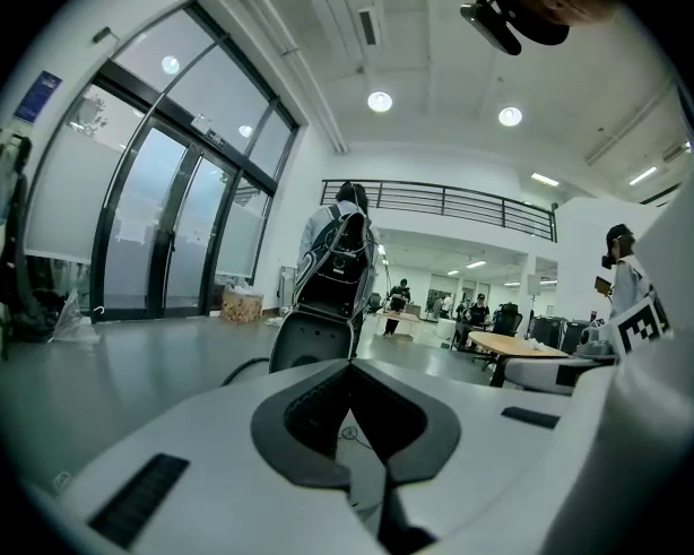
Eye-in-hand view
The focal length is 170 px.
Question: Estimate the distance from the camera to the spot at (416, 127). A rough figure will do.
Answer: 3.6 metres

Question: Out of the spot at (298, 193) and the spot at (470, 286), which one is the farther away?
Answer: The spot at (470, 286)

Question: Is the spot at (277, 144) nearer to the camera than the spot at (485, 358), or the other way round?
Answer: The spot at (485, 358)

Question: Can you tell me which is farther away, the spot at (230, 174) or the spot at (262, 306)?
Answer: The spot at (262, 306)

